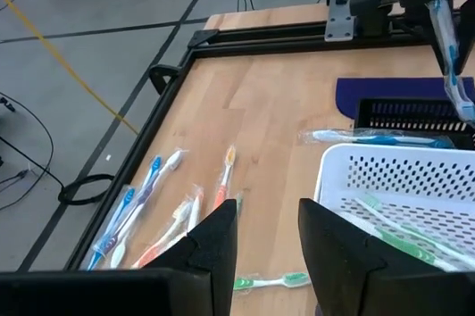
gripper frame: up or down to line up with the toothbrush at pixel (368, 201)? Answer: down
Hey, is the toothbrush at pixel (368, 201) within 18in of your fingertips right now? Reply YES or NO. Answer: YES
